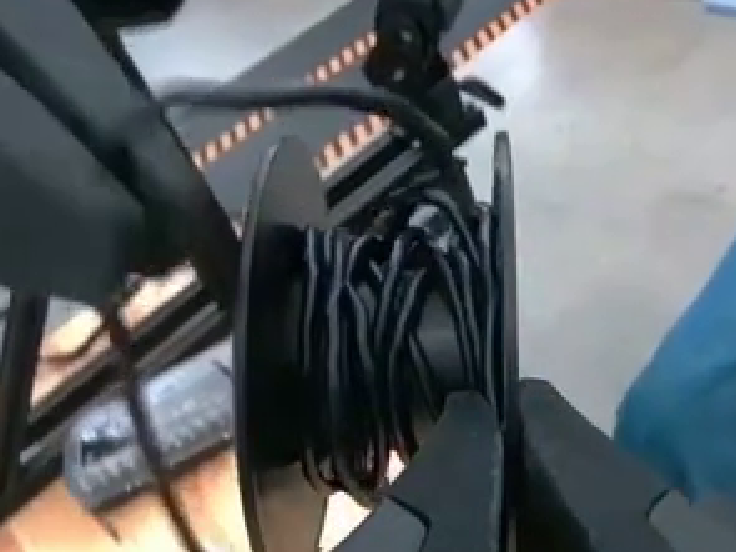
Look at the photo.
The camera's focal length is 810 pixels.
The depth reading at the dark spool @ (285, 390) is 12.2 cm.
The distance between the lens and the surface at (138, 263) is 7.9 cm.
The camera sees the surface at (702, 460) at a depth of 61.2 cm.
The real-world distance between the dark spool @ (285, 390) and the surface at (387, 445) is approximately 1.7 cm.
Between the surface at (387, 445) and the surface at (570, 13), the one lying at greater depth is the surface at (570, 13).
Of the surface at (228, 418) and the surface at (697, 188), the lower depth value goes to the surface at (228, 418).
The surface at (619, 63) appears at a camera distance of 224.4 cm.
